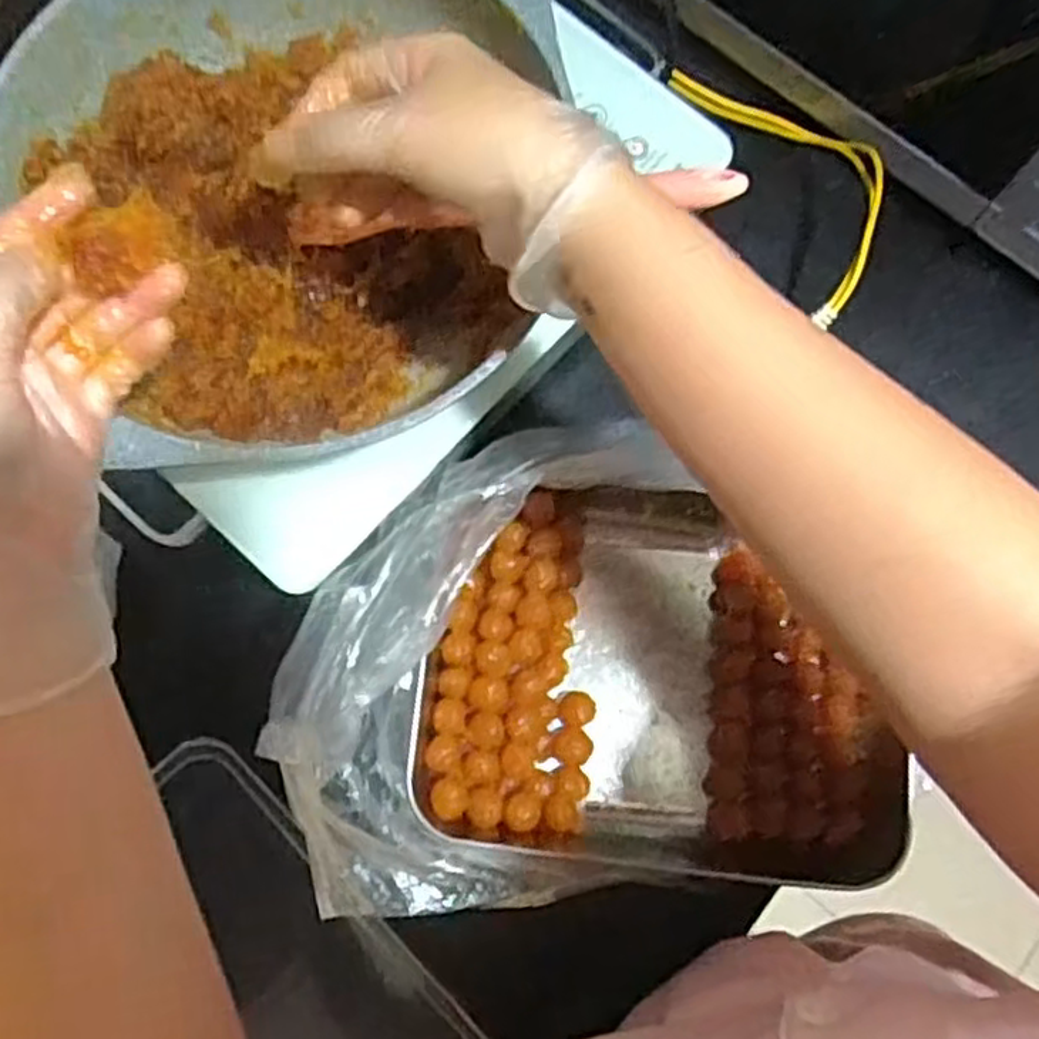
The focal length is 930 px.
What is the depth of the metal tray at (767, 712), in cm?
50.7
